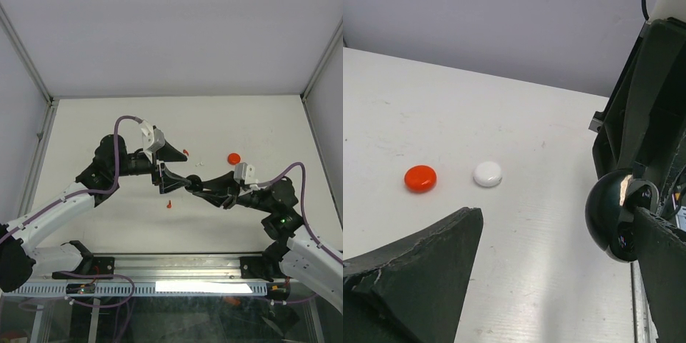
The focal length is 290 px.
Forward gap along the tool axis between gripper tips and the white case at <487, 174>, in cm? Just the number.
23.9
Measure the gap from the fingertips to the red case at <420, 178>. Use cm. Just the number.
38.2
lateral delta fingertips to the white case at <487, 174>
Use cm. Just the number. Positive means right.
-11.7
